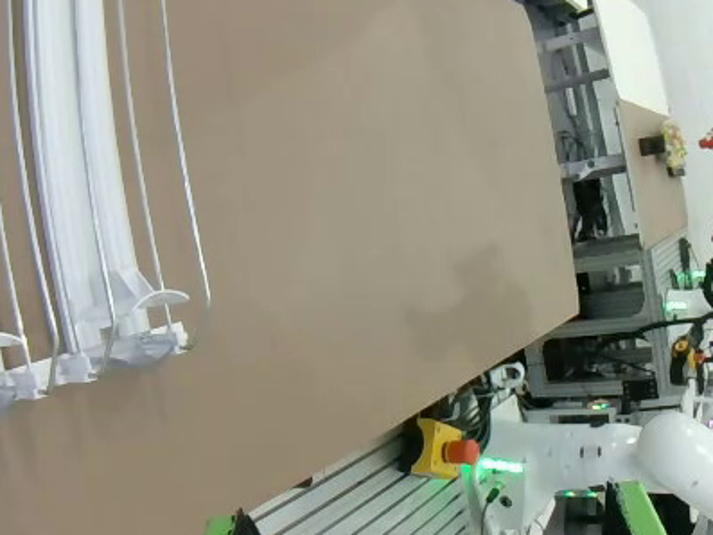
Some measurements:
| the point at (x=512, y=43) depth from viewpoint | 1063 mm. |
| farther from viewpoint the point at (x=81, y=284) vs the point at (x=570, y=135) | The point at (x=570, y=135). |
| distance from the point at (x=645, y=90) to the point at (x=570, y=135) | 454 mm. |
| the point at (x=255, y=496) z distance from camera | 515 mm. |
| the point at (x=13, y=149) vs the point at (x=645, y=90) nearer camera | The point at (x=13, y=149). |
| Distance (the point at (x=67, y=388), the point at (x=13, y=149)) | 160 mm. |
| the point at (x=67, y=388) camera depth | 399 mm. |
